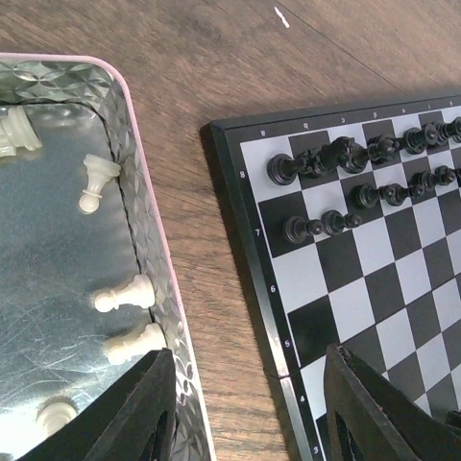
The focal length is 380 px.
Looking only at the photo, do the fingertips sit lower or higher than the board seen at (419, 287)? Lower.
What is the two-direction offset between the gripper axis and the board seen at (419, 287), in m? Right 0.121m, down 0.076m.
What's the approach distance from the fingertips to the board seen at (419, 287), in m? ~0.155m.
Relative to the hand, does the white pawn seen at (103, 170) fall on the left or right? Left.
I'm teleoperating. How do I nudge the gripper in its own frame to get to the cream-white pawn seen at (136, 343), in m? Left 0.051m, down 0.044m, forward 0.060m.
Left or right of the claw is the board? Right.
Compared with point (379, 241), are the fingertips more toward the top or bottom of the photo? Bottom.
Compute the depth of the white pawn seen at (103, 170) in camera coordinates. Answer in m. ~0.163m.
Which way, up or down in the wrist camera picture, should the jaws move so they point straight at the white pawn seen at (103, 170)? Up.
